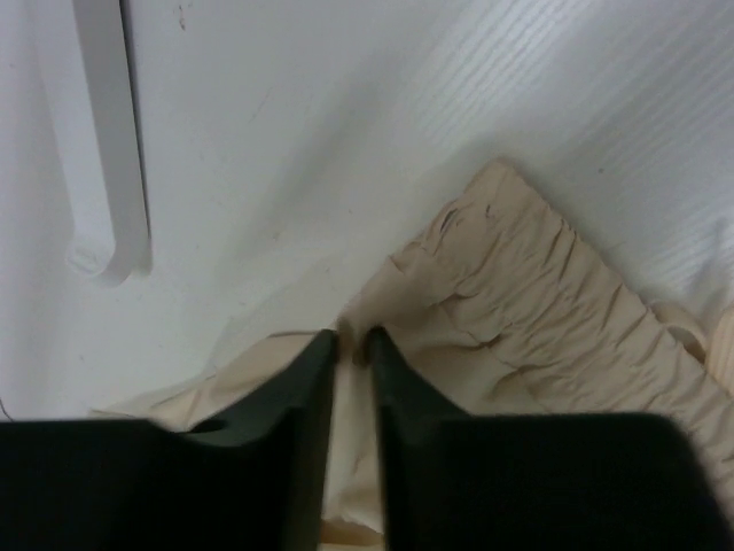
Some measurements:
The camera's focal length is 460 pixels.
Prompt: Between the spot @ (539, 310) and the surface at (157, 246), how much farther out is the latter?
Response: 8.3 cm

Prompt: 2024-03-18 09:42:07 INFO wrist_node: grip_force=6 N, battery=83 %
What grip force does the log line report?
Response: The log line reports a grip force of 6 N.

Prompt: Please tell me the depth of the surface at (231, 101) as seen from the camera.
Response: 17.4 cm

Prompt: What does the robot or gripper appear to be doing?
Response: Handling a piece of fabric

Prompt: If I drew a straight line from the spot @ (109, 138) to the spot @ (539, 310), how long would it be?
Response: 18.2 cm

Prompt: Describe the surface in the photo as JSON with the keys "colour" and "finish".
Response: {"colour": "white", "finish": "smooth"}

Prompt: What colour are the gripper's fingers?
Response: Black

